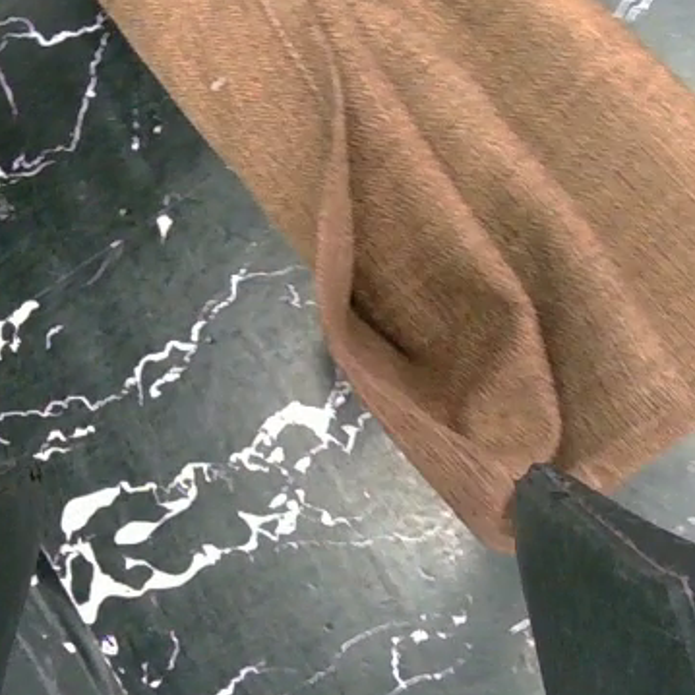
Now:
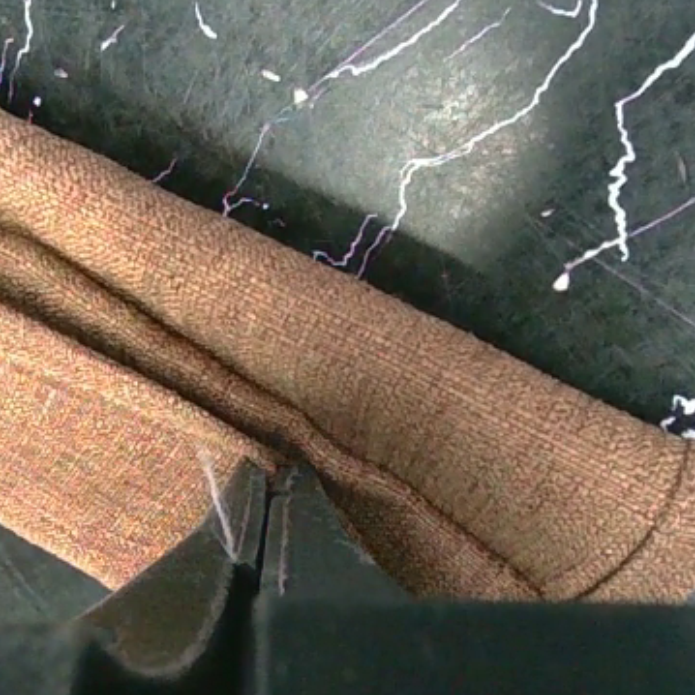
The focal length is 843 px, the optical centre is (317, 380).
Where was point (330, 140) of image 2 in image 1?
out of view
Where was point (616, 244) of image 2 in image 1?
out of view
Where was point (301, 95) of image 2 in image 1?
out of view
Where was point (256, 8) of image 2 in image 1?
out of view
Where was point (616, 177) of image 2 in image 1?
out of view
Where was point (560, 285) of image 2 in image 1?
out of view
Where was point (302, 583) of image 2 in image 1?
on the gripper
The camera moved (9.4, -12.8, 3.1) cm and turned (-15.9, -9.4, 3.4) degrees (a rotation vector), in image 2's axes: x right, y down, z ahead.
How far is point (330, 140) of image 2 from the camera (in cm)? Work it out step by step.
In image 1: out of view, so can't triangulate
Depth by eye ≈ 12.7 cm
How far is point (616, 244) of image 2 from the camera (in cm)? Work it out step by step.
In image 1: out of view, so can't triangulate
Depth by eye ≈ 11.6 cm
